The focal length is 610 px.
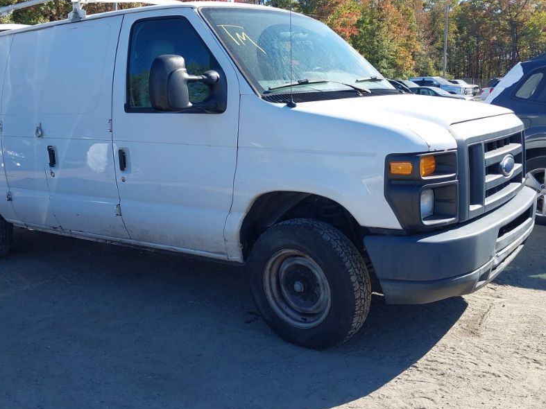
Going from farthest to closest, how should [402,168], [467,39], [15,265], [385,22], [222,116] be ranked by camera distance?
1. [467,39]
2. [385,22]
3. [15,265]
4. [222,116]
5. [402,168]

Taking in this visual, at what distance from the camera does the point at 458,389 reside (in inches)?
143

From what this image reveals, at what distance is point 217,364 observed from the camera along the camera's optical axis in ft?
13.1

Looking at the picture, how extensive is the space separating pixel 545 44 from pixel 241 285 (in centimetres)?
5561

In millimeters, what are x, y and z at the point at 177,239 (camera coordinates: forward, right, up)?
(4630, -728, -266)

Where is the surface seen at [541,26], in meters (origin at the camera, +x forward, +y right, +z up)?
(53.50, 22.94, 15.25)

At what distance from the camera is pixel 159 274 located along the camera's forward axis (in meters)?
5.83

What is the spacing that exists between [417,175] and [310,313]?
124 cm

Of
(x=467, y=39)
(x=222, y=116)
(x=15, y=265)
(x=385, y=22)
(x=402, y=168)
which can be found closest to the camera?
(x=402, y=168)

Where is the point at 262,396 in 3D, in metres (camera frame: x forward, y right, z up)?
(3.60, -0.06, -1.12)

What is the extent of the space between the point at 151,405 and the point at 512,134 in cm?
310

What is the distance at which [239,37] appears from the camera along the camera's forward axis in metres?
4.38

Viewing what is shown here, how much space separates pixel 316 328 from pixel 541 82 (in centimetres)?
479

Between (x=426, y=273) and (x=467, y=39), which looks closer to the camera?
(x=426, y=273)

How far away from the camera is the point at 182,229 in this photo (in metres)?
4.55

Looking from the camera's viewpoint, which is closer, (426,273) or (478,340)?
(426,273)

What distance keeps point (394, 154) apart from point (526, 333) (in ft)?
5.75

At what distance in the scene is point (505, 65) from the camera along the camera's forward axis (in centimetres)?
6360

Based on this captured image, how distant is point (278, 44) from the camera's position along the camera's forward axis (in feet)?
15.0

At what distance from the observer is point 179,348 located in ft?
13.9

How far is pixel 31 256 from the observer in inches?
262

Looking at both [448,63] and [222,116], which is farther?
[448,63]

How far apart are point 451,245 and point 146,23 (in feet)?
9.35
